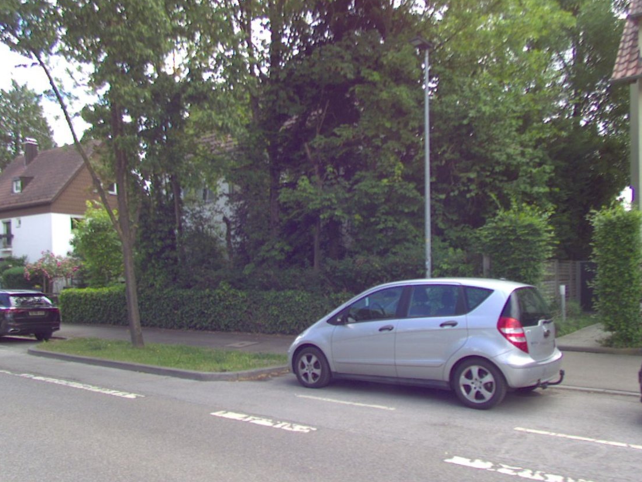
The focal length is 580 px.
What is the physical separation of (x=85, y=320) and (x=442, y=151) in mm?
13561

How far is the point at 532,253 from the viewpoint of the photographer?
1115 cm

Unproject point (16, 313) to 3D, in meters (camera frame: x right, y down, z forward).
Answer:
(-8.34, 1.91, 15.37)

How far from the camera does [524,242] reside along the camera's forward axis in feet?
36.9

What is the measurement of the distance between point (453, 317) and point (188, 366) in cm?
473

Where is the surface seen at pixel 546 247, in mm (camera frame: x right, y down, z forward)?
(4231, 139, 11319)

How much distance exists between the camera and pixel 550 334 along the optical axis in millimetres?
7631

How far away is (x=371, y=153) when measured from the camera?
13760 mm

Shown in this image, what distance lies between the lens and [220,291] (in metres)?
16.0

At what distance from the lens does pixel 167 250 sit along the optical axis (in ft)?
60.4

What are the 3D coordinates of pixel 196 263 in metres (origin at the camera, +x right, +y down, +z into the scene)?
(-3.81, 0.68, 17.64)

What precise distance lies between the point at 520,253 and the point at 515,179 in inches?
254

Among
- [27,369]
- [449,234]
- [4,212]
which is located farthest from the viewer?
[4,212]

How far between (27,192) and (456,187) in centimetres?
3259

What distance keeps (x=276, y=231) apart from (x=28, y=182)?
28153 mm

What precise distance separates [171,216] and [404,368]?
12806mm

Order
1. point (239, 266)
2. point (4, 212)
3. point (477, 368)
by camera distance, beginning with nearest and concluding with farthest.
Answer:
1. point (477, 368)
2. point (239, 266)
3. point (4, 212)

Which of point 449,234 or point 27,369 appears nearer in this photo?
point 27,369

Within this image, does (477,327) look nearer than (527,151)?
Yes

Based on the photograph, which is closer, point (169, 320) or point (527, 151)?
point (527, 151)

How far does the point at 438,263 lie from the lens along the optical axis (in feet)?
40.7

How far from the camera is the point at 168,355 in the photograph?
37.0ft

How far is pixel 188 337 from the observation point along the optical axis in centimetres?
1528
